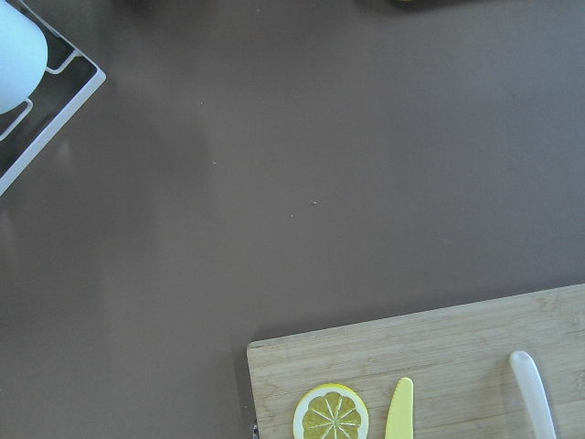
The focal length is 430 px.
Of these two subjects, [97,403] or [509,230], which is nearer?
[97,403]

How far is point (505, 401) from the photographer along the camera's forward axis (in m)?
0.332

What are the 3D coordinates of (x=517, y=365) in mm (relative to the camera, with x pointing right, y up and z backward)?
(176, -112, -332)

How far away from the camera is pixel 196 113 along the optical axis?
0.360 meters

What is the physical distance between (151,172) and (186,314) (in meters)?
0.121

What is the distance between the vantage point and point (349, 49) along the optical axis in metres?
0.369

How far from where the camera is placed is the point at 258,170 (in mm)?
358

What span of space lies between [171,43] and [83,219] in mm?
166

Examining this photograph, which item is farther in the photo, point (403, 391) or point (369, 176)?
point (369, 176)

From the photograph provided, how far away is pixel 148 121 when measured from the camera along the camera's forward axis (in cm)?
35.9

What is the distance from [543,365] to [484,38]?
0.914ft

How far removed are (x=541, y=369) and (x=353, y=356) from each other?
0.150m

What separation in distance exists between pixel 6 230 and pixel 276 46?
0.895ft

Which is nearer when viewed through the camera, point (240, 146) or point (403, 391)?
point (403, 391)

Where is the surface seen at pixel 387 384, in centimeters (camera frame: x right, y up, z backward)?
(7.3, -12.6, -33.1)

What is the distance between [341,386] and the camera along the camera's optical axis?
32.8cm

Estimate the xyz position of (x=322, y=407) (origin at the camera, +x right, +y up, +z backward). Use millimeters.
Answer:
(22, -141, -324)

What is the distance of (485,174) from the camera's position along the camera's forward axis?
0.364 metres

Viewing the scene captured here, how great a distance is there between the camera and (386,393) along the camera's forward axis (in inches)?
13.00

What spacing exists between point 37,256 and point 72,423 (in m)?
0.137

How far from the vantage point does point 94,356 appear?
0.342m
